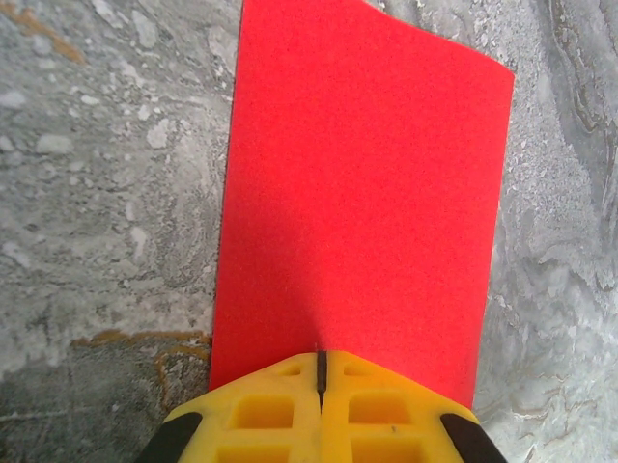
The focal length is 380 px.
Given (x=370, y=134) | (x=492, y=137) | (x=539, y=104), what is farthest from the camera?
(x=539, y=104)

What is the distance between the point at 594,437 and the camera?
0.834 feet

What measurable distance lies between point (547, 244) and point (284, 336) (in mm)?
143

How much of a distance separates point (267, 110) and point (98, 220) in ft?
0.13

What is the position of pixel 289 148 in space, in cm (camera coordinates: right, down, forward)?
(-0.5, -1.8, 8.2)

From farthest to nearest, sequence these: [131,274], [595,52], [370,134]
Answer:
1. [595,52]
2. [370,134]
3. [131,274]

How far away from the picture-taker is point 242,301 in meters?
0.08

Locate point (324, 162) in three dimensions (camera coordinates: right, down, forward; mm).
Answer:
(3, -16, 88)

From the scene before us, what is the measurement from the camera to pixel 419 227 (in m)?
0.11

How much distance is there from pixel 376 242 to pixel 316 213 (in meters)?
0.02

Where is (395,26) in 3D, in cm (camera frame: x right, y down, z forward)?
(2.1, -5.3, 9.7)

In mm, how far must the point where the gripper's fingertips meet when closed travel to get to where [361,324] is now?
17

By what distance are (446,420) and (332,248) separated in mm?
44

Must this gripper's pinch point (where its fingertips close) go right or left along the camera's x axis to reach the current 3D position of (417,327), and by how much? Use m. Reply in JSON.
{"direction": "right", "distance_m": 0.030}

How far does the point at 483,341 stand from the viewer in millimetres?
146

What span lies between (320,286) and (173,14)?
6.3 cm

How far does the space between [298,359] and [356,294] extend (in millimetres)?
24

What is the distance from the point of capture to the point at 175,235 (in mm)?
70

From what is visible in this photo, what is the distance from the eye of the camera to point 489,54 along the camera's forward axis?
0.13m

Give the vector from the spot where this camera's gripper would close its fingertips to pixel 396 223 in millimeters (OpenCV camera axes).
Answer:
(21, -37, 11)

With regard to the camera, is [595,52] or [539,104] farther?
[595,52]

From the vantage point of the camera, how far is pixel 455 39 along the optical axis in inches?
4.50

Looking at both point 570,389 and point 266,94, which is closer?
point 266,94

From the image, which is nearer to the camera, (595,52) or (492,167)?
(492,167)

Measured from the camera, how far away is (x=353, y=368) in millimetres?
80

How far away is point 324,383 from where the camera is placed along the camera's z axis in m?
0.07

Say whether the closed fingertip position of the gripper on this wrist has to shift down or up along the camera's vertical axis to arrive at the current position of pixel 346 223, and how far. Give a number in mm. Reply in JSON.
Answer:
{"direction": "up", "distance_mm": 37}
